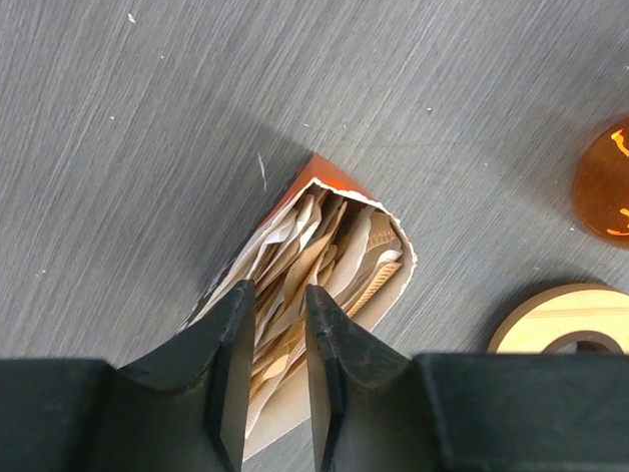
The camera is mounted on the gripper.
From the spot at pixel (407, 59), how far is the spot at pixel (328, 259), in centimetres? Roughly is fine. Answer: 17cm
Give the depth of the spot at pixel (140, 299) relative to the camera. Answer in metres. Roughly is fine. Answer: 0.31m
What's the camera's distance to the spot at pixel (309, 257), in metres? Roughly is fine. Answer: 0.16m
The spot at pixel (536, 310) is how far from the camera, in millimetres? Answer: 296mm
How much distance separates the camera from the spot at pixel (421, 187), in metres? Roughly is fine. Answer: 0.30m
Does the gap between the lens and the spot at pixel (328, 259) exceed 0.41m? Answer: No
